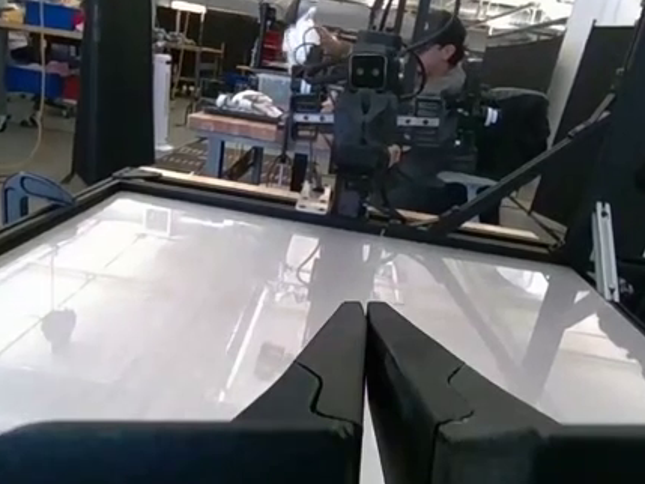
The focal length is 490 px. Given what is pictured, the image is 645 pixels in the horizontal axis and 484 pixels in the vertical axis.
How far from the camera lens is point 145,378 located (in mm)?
370

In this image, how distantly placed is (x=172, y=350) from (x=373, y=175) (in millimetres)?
420

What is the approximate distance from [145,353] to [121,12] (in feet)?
11.68

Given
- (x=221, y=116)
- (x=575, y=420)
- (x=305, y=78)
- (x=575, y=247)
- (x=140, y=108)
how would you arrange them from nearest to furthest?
(x=575, y=420) < (x=305, y=78) < (x=575, y=247) < (x=221, y=116) < (x=140, y=108)

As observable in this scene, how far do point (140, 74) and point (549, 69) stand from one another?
2.89 metres

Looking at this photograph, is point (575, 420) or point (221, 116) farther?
point (221, 116)

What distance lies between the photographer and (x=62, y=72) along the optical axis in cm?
458.2

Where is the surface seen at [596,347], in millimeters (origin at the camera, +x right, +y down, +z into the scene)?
(295, 114, 520)

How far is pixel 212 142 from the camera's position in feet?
6.19

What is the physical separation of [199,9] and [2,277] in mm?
4471

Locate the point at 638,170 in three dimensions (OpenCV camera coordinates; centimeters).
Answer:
(46.7, -10.6, 71.4)

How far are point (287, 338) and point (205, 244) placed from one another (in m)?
0.23

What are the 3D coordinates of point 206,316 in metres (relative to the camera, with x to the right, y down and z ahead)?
(-0.111, 0.071, 0.468)

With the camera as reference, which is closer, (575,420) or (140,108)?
(575,420)

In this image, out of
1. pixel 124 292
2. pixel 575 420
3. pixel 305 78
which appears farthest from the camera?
pixel 305 78

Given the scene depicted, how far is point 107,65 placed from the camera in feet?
10.99

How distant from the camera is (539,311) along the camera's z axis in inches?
23.08

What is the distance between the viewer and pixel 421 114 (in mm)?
569

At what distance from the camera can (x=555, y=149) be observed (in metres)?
0.70

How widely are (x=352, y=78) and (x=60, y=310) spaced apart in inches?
15.51

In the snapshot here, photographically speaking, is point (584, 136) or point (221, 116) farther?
point (221, 116)

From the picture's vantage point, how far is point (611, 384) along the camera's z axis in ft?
1.50

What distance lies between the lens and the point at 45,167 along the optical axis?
3724 mm
